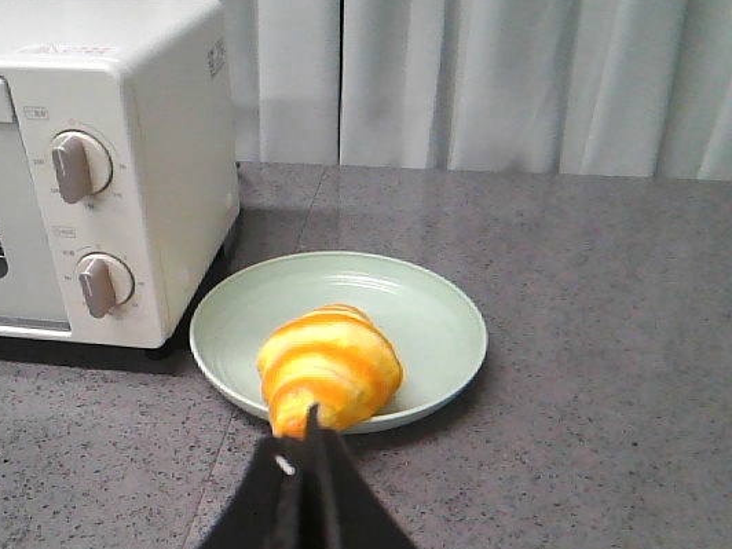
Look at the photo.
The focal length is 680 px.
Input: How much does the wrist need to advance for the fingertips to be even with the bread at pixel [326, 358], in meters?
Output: 0.228 m
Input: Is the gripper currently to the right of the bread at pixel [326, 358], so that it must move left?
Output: no
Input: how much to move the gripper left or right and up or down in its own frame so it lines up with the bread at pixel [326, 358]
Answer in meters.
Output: right 0.016 m and down 0.084 m
